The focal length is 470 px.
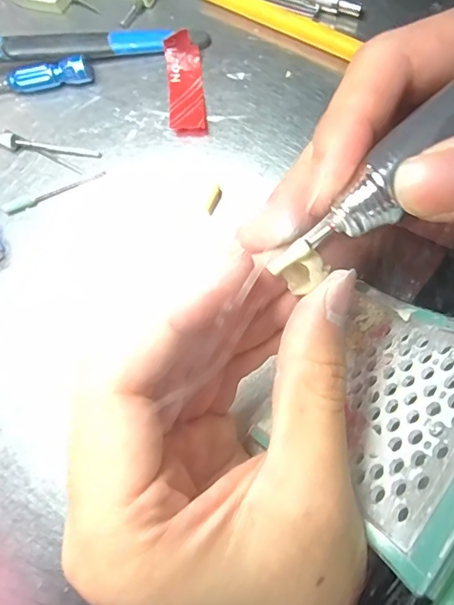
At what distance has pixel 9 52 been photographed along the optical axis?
0.751 feet

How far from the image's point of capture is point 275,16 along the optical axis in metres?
0.220

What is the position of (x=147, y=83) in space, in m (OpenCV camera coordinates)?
(-0.035, -0.101, 0.227)

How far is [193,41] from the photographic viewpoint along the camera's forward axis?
223 millimetres

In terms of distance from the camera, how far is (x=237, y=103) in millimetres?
219

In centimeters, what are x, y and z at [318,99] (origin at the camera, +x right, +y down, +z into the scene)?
(4.2, -9.2, 21.4)

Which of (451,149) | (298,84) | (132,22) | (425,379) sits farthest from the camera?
(132,22)

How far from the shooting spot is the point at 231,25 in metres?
0.233

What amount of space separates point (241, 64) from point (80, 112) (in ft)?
0.254

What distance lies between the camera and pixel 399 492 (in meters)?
0.127

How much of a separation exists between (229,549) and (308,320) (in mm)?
59

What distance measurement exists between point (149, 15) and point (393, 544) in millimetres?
249

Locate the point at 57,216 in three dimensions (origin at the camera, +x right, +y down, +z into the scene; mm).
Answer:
(-73, -37, 219)

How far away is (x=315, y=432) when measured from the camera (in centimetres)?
11.9

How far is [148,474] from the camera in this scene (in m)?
0.108

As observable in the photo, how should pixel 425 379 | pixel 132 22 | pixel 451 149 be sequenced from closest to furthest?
1. pixel 451 149
2. pixel 425 379
3. pixel 132 22

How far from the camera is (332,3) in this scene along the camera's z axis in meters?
0.217

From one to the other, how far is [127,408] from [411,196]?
0.267 ft

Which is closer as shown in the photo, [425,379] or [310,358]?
[310,358]

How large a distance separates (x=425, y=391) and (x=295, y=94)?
5.78 inches

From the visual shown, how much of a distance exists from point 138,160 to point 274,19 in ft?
0.298

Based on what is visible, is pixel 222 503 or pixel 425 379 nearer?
pixel 222 503
